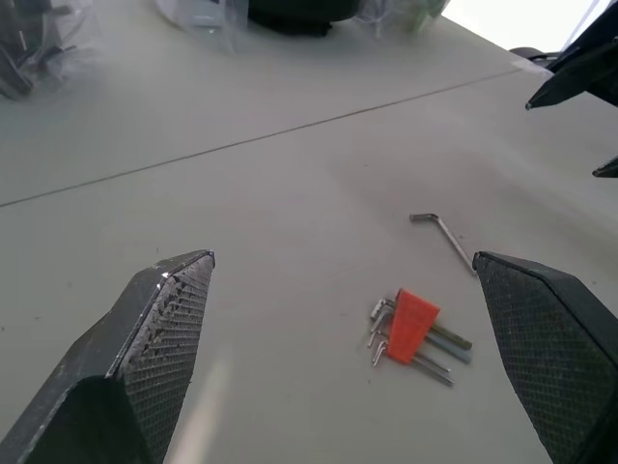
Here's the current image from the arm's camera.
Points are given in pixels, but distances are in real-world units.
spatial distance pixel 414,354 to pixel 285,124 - 0.25 m
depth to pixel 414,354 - 0.23 m
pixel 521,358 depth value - 0.08 m
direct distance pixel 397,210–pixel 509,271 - 0.24 m
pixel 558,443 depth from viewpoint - 0.07 m
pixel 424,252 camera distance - 0.29 m
